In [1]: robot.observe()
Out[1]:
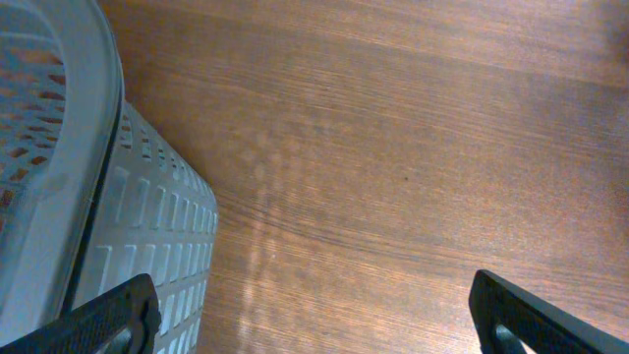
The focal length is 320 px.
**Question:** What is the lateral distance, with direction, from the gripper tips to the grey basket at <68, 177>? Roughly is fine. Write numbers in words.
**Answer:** left: nine centimetres

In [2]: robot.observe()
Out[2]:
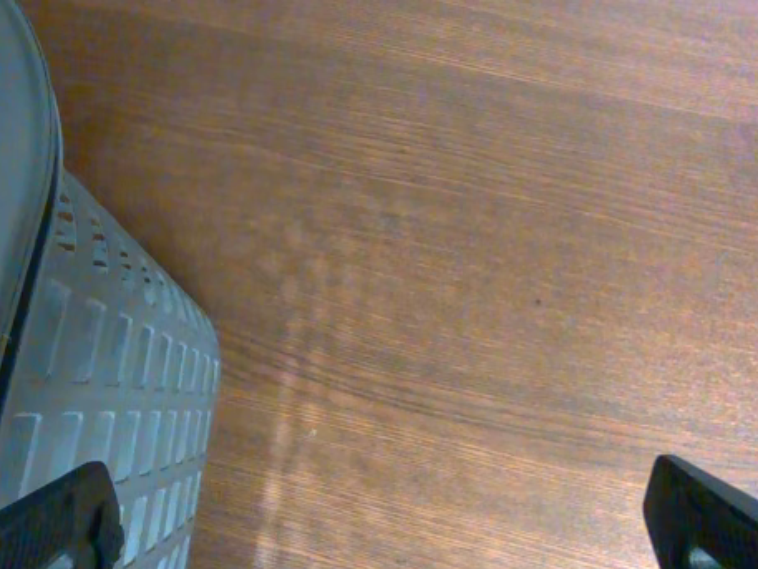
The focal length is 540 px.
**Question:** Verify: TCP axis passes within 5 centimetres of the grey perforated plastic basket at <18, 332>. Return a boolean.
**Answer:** false

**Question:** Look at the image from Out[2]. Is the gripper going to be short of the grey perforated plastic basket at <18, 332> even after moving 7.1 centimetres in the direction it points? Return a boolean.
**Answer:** false

